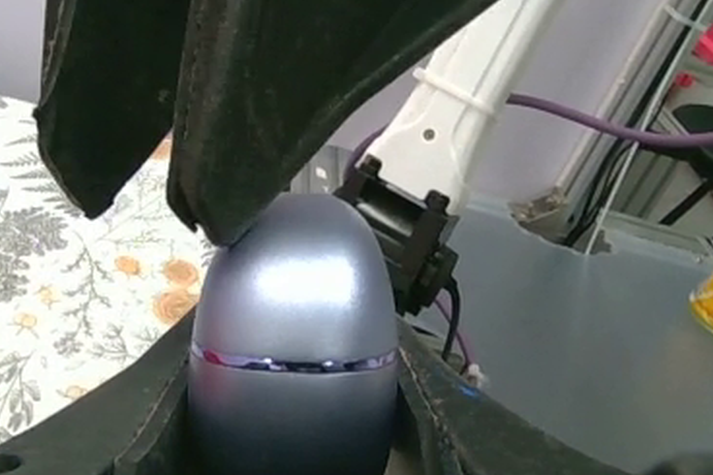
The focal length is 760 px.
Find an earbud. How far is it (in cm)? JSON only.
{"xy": [291, 388], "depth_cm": 9.0}
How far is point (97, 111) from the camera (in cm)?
10.7
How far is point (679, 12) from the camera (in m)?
0.677
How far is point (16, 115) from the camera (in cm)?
68.4
